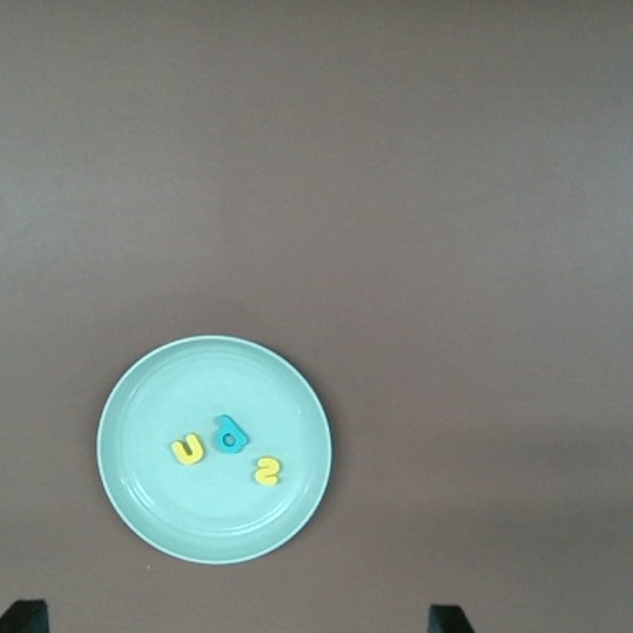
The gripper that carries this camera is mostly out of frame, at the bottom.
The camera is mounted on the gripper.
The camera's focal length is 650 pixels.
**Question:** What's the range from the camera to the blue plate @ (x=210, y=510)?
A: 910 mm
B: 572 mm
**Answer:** B

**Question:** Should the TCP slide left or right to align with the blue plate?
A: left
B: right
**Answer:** A

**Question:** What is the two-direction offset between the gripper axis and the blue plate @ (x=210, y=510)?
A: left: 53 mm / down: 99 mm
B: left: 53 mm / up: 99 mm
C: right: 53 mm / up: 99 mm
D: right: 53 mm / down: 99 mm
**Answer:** A

